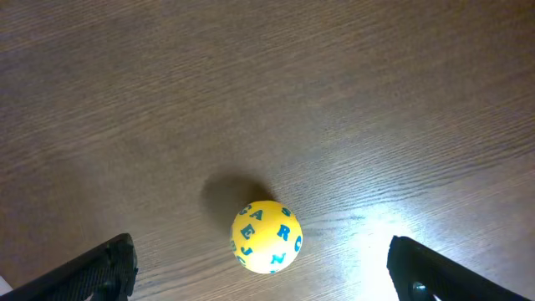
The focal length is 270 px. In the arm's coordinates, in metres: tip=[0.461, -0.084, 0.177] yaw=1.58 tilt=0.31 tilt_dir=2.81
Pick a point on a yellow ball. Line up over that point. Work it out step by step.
Yellow ball: at (266, 234)
Going straight down, the gripper lands at: (246, 159)
Error right in the picture: about 0.015 m
Error up in the picture: about -0.053 m
Picture right, in the arm's axes = (cos(yaw), sin(yaw)) = (cos(1.58), sin(1.58)) = (-0.009, 1.000)
Picture up, in the arm's axes = (-sin(yaw), cos(yaw)) = (-1.000, -0.009)
Move = error right * picture right + error up * picture up = 0.015 * (-0.009, 1.000) + (-0.053) * (-1.000, -0.009) = (0.053, 0.015) m
New position = tip + move = (0.461, -0.084) + (0.053, 0.015) = (0.514, -0.069) m
Length of the move = sqrt(0.053^2 + 0.015^2) = 0.055 m
Lined up to begin with (within 0.02 m)? 0.055 >= 0.02, so no
